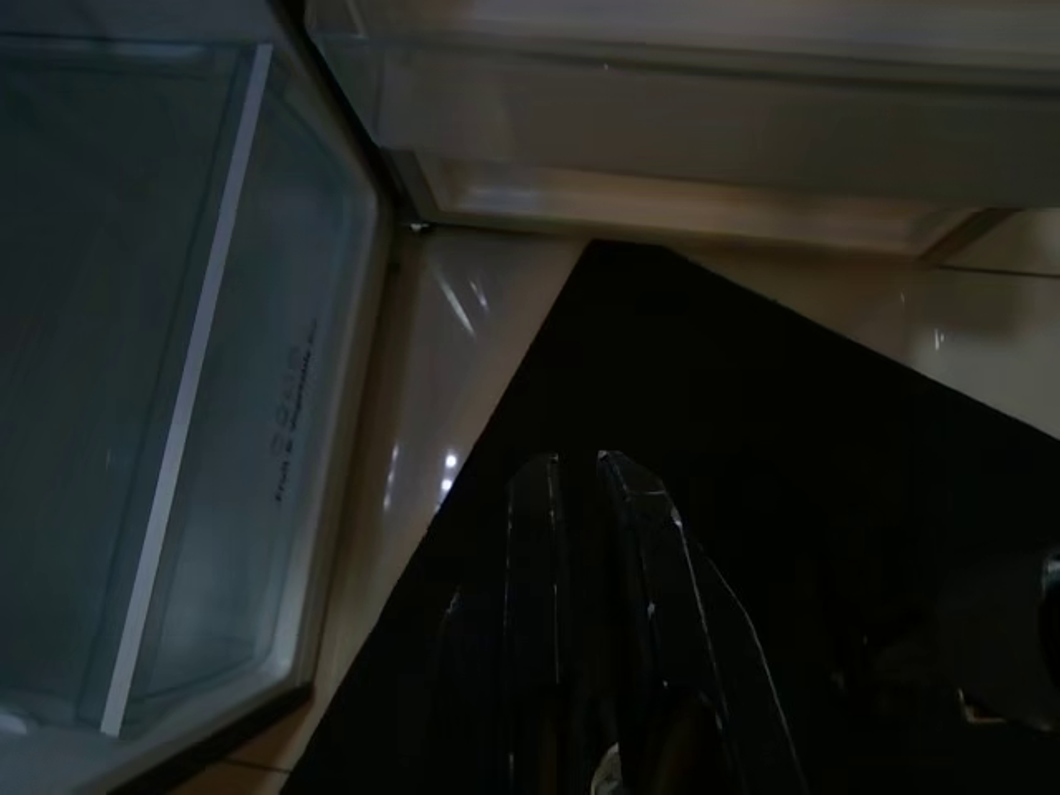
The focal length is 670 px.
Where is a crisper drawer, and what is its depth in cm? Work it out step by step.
Pixel: (189, 232)
Edges: (189, 45), (189, 739)
Apparent size = 739 − 45 = 694 px
Actual size ≈ 48.8 cm
Distance = focal length × actual size / apparent size = 670 × 48.8 / 694 = 47.1 cm
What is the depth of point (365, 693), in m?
0.656
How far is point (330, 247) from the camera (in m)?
0.623
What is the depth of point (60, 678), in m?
0.412
